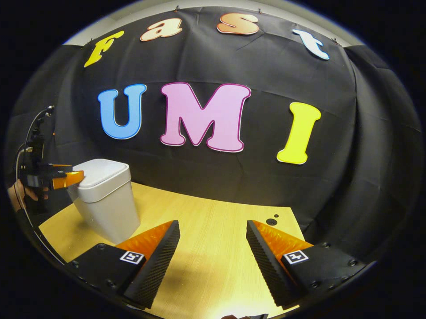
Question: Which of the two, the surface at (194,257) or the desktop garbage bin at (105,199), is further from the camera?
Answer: the surface at (194,257)

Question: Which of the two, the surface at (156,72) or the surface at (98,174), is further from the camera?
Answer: the surface at (156,72)

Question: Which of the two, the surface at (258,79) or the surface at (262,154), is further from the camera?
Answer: the surface at (262,154)

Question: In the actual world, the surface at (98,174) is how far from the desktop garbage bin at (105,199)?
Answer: ~88 mm

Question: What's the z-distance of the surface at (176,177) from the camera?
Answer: ~694 mm

